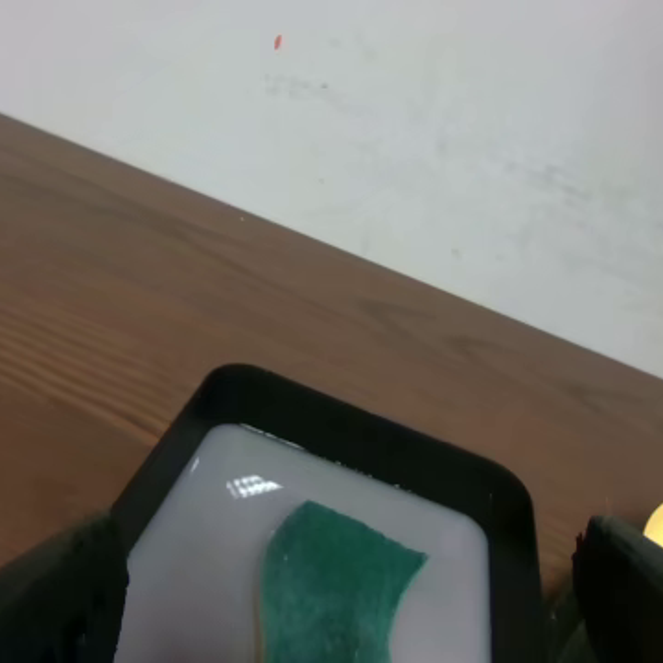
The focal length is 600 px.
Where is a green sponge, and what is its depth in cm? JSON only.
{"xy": [337, 571], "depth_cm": 25.3}
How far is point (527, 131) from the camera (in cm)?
52.4
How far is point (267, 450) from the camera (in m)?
0.341
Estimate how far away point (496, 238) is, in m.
0.575
